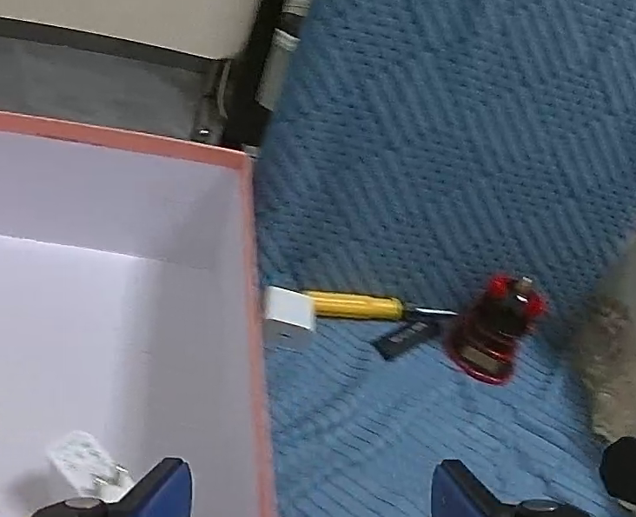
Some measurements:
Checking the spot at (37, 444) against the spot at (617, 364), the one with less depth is the spot at (37, 444).
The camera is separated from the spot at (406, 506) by 43.3 cm.
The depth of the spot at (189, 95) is 180.9 cm.
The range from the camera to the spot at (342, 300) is 57.0 cm.
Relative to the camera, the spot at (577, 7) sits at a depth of 47.2 cm.
